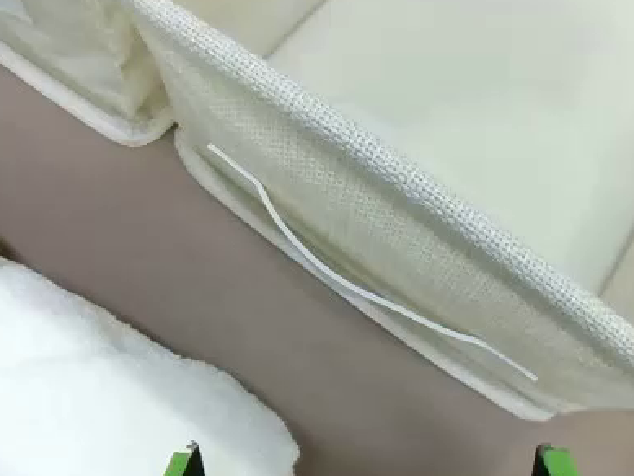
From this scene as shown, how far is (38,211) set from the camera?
0.260 meters

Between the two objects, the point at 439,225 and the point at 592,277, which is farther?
the point at 592,277

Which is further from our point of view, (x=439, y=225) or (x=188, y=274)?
(x=188, y=274)

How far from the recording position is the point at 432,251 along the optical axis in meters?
0.144

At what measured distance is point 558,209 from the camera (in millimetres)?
268

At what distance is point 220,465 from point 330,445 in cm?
8.5

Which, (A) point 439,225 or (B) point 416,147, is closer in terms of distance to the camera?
(A) point 439,225

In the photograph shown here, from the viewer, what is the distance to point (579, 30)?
0.300m

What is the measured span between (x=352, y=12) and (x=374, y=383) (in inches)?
7.25

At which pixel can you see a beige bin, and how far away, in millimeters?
(486, 258), 127 millimeters

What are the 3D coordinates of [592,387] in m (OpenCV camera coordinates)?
(0.079, 0.042, 0.154)

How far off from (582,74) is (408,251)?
0.670 ft

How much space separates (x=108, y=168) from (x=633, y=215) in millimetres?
257

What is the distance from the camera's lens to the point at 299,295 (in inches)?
10.09

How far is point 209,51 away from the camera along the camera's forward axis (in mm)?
135

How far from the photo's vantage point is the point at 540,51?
293 millimetres

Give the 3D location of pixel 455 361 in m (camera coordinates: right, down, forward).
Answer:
(0.057, 0.050, 0.236)

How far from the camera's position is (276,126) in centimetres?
14.5
